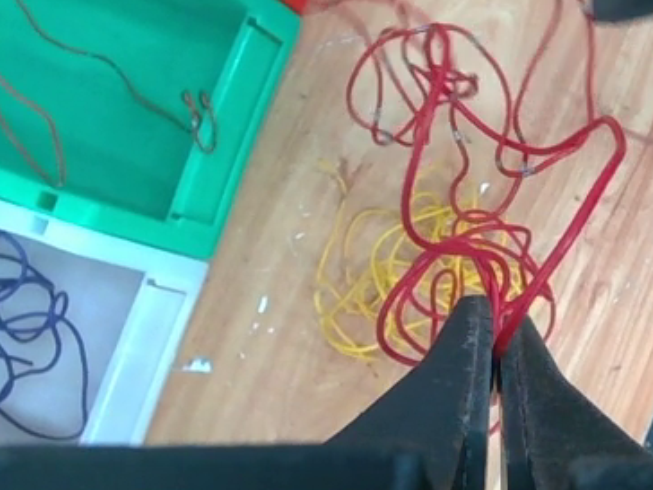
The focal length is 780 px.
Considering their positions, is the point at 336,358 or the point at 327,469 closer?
the point at 327,469

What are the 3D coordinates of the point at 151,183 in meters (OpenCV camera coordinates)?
(-0.081, -0.030, 0.398)

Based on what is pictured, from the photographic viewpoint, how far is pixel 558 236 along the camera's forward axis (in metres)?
0.396

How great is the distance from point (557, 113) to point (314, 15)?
0.135m

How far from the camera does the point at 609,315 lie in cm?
39.5

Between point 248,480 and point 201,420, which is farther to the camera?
point 201,420

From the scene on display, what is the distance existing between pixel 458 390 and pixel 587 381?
1.067 feet

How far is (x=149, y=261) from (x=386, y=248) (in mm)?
115

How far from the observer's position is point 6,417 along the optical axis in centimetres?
39.6

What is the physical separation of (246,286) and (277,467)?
0.366m

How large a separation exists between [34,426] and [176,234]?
0.396ft

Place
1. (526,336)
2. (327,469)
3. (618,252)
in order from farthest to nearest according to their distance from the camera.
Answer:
(618,252) → (526,336) → (327,469)

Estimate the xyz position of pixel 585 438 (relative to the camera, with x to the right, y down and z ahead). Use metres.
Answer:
(0.028, 0.021, 0.081)

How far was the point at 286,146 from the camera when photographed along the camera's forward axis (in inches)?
15.75

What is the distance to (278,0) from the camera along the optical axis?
0.358 meters

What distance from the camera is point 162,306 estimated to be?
0.360 meters

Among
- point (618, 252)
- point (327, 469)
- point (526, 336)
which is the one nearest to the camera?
point (327, 469)

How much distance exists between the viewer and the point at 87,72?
401 millimetres

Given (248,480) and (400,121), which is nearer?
(248,480)

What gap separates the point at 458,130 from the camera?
15.68 inches

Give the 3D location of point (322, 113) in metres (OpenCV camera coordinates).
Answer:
(-0.001, -0.066, 0.400)

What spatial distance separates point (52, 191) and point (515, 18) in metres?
0.236

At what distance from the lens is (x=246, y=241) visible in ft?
1.312
